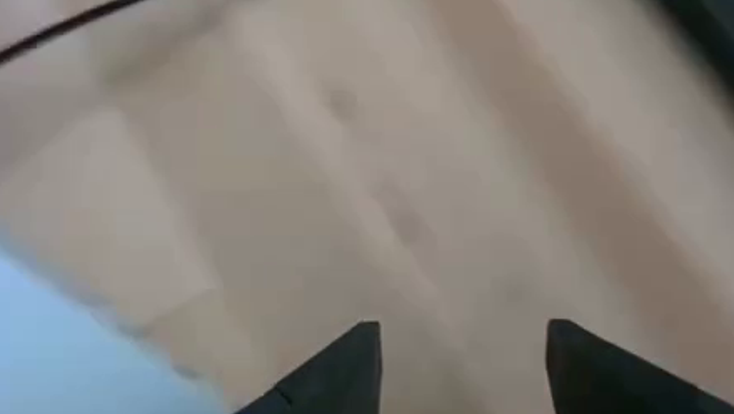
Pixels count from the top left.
Estimate depth: the spot at (134, 301).
[A] 6 inches [B] 11 inches
Answer:
A
What's the camera's distance to the spot at (229, 171)?
[A] 4 inches [B] 6 inches
Answer:
B
What's the depth to the spot at (537, 231)?
[A] 7 inches [B] 4 inches
Answer:
A
How far is the spot at (139, 5) from where the picture was taken?
[A] 15 inches [B] 7 inches
Answer:
B
What's the 3D distance the spot at (139, 5) to the spot at (537, 231)?
[A] 3 inches [B] 6 inches
Answer:
B
So is the spot at (327, 161) further from the camera than 9 inches, would you say?
[A] No [B] Yes
Answer:
A
How much distance separates the camera from the spot at (170, 52)?
[A] 7 inches [B] 10 inches
Answer:
A
how far away is the spot at (346, 65) from the camera in this shot
[A] 12 inches [B] 4 inches [C] 2 inches [D] 7 inches
Answer:
D
